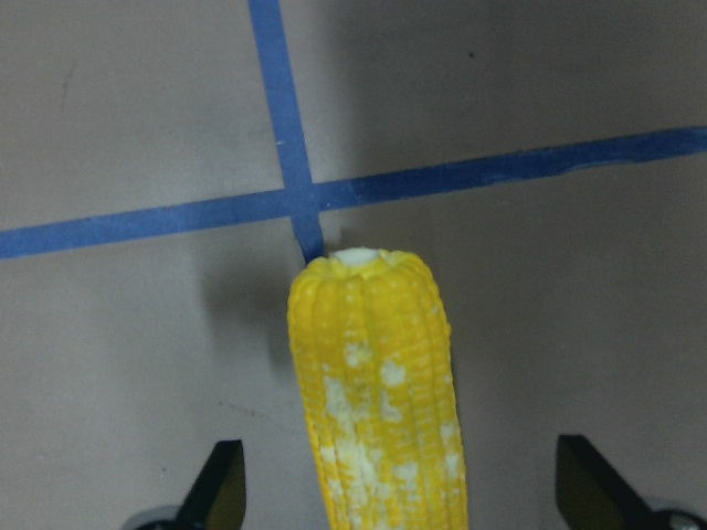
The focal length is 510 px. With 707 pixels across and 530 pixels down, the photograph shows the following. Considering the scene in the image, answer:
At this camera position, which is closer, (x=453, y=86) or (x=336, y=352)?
(x=336, y=352)

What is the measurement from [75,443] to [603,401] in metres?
0.21

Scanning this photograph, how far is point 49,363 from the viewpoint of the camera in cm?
18.8

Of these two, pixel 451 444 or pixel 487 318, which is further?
pixel 487 318

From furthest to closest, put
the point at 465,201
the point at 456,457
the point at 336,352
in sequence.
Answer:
the point at 465,201
the point at 456,457
the point at 336,352

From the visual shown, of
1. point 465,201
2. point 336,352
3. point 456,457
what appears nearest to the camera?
point 336,352

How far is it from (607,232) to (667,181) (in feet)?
0.09

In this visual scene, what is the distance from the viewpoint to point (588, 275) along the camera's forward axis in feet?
0.62

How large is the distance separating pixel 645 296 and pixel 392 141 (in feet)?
0.37

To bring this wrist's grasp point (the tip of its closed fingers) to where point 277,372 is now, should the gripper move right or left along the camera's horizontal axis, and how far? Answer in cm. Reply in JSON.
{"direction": "left", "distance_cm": 4.2}

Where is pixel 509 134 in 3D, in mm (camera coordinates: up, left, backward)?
(46, -53, -177)

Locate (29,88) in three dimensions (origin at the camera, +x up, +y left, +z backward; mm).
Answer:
(58, 107, -166)

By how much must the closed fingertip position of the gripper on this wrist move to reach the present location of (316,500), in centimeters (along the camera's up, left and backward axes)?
(-3.7, 2.9, -4.7)

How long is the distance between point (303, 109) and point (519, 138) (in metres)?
0.07

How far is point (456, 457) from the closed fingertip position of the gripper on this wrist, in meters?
0.02

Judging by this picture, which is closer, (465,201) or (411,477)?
(411,477)

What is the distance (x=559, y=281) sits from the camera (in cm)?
19.0

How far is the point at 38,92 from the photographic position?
0.546 ft

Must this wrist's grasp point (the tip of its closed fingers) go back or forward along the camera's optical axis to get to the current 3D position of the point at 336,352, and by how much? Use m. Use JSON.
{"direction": "back", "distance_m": 0.020}

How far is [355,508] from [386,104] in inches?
5.10

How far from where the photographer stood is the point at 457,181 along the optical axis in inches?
7.07

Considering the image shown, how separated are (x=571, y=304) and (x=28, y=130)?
20.0 cm

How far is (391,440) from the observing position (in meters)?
0.15

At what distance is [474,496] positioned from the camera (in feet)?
0.69

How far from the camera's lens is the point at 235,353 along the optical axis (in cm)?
19.1

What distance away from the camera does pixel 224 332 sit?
189mm

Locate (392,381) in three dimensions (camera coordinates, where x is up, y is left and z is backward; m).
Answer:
(-0.032, -0.010, -0.141)
